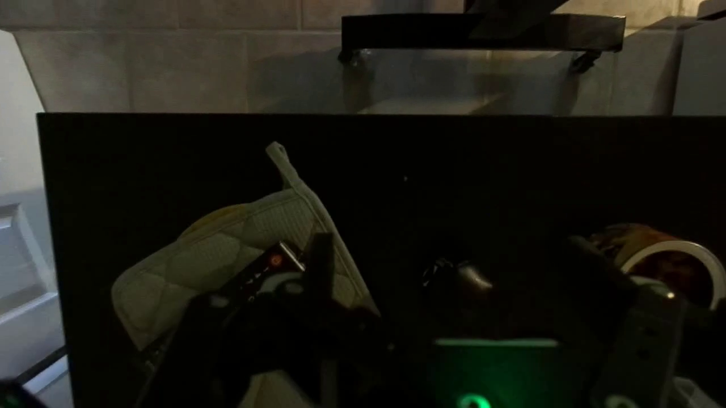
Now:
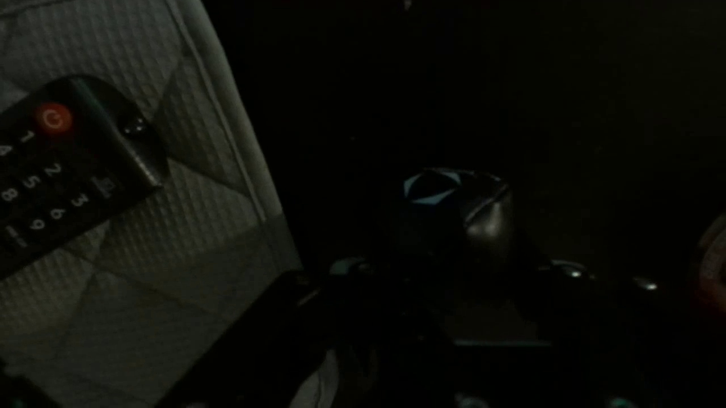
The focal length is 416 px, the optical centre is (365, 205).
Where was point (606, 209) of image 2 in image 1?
[522, 256]
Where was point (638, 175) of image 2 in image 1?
[533, 237]
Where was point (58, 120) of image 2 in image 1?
[277, 261]
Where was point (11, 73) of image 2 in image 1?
[246, 241]
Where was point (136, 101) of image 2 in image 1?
[297, 244]
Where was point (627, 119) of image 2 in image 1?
[520, 212]
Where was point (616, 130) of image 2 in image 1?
[516, 218]
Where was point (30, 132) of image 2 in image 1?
[267, 267]
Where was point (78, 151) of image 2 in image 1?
[285, 271]
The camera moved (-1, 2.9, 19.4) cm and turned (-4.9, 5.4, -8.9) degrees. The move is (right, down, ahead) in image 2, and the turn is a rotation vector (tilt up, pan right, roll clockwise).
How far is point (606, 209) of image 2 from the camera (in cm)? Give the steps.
In image 1: (522, 256)
Lens distortion: small
Corrected for the turn = (522, 256) rotated by (4.9, -5.4, 8.9) degrees = (471, 239)
Parallax in x = 471 - 606 = -135 px
Pixels from centre = 471 - 365 = 106 px
Depth = (focal length * move right - pixels from centre * move ahead) / parallax = (416 * (-1) - 106 * 19.4) / (-135) = (-416 - 2056.4) / (-135) = -2472.4 / (-135) = 18.3 cm
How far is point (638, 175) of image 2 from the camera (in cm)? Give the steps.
In image 1: (533, 237)
Lens distortion: small
Corrected for the turn = (533, 237) rotated by (4.9, -5.4, 8.9) degrees = (484, 223)
Parallax in x = 484 - 638 = -154 px
Pixels from centre = 484 - 365 = 119 px
Depth = (focal length * move right - pixels from centre * move ahead) / parallax = (416 * (-1) - 119 * 19.4) / (-154) = (-416 - 2308.6) / (-154) = -2724.6 / (-154) = 17.7 cm
